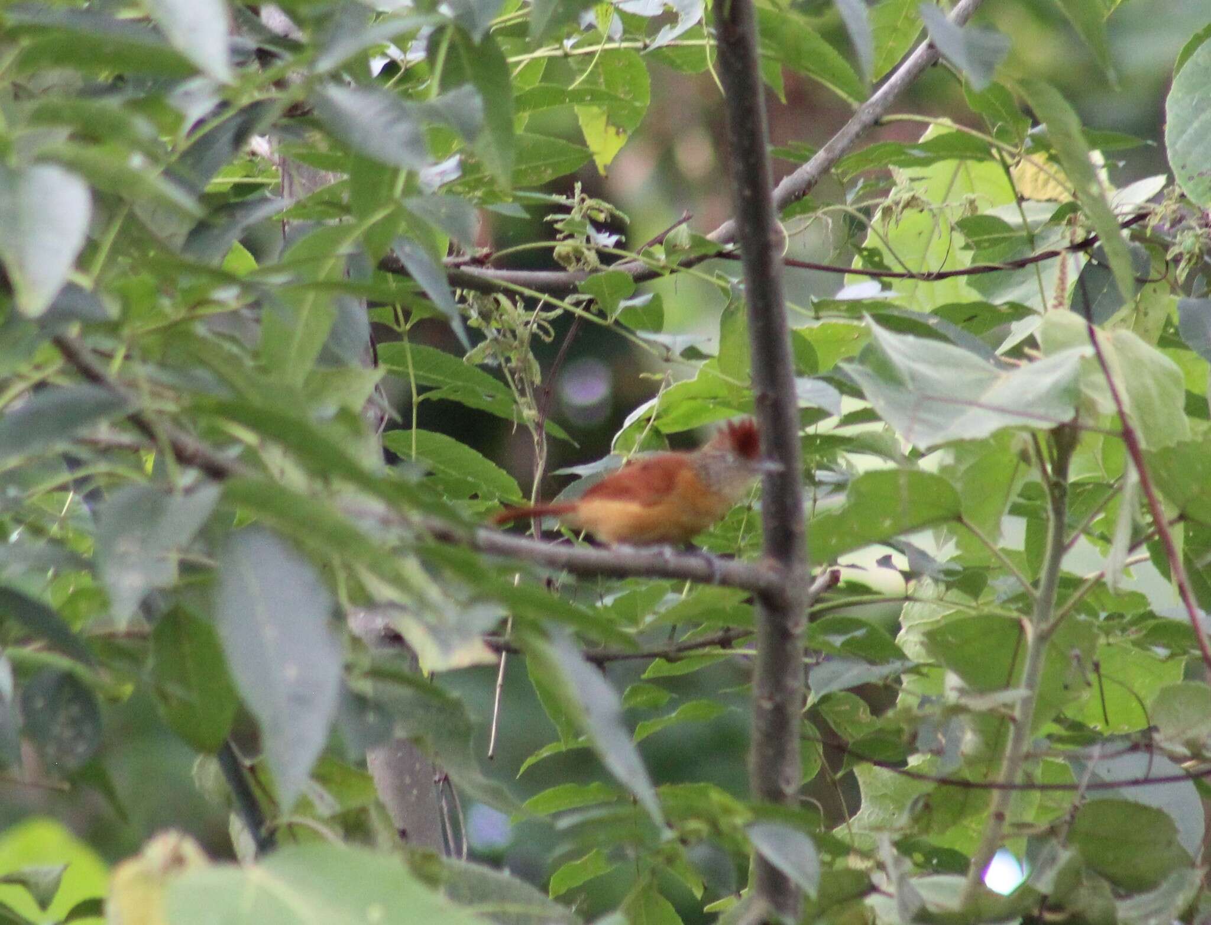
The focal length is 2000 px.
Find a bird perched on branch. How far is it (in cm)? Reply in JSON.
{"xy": [664, 492], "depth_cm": 108.8}
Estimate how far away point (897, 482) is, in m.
0.749
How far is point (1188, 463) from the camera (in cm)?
75.2
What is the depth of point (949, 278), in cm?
103.5
